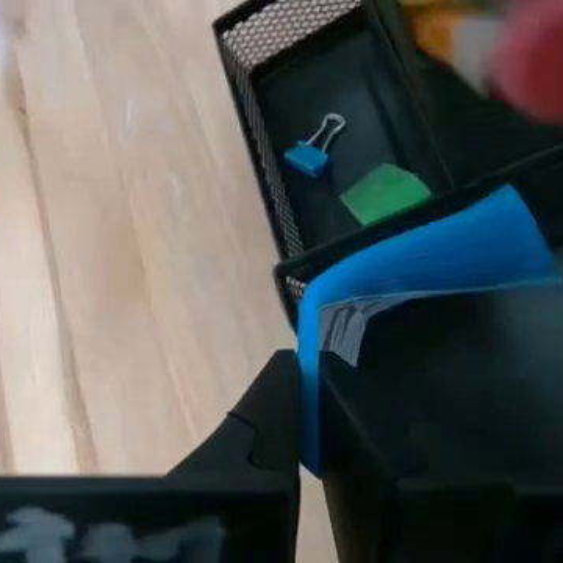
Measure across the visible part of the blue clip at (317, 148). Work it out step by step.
Physical size: about 2.4 cm
Edge pixels: (298, 168), (344, 122)
Size in pixels = sqrt((344 - 298)^2 + (168 - 122)^2) = 65 px
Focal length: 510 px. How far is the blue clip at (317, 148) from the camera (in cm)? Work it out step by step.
Distance = focal length * physical size / size in pixels = 510 * 2.4 / 65 = 18.8 cm
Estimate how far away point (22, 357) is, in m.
0.242
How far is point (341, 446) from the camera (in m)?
0.078
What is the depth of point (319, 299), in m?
0.110
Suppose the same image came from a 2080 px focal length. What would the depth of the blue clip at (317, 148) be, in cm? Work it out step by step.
Distance = focal length * physical size / size in pixels = 2080 * 2.4 / 65 = 76.8 cm
